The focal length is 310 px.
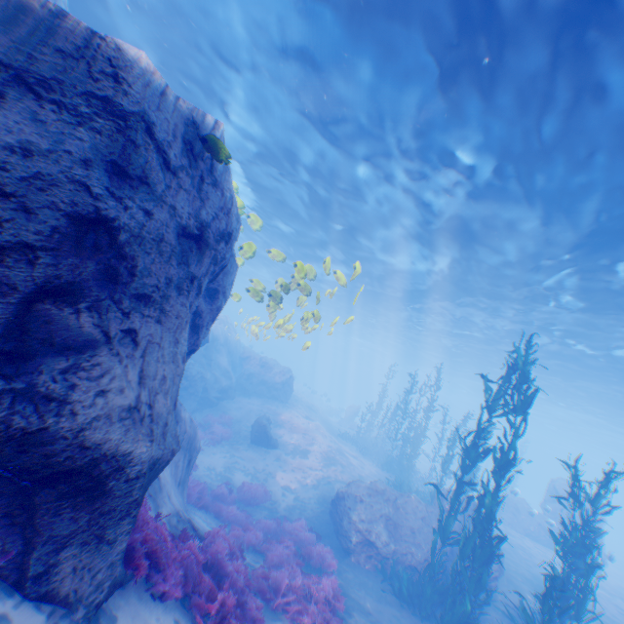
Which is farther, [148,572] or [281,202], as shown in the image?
[281,202]

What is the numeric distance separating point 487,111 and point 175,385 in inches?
430

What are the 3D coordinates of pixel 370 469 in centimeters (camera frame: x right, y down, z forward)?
(372, 993, 1967)

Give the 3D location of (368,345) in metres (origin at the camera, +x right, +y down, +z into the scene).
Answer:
(10.13, 6.08, 56.38)

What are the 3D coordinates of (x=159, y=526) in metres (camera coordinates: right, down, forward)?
(-2.61, 3.67, 5.34)

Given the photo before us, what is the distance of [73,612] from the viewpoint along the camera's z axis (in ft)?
11.6

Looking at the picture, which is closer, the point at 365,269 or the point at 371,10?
the point at 371,10

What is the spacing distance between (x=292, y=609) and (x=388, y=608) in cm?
418

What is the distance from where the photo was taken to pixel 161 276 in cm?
468

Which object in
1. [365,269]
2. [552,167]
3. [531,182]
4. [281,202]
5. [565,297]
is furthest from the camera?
[365,269]

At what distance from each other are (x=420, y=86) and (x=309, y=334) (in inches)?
2829

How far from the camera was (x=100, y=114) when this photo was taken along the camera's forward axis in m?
3.56

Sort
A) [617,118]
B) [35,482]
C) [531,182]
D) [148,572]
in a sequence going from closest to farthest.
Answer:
[35,482], [148,572], [617,118], [531,182]

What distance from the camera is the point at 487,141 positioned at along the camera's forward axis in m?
9.96

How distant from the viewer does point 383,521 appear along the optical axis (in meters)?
12.0

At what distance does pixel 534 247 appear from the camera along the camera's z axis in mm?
13555

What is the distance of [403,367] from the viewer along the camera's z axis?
62.2 metres

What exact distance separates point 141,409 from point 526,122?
38.5ft

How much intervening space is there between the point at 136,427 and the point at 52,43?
432cm

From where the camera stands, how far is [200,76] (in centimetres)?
1268

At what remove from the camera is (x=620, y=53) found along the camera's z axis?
6738 mm

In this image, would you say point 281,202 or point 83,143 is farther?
point 281,202

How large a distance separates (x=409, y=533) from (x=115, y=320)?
1317cm
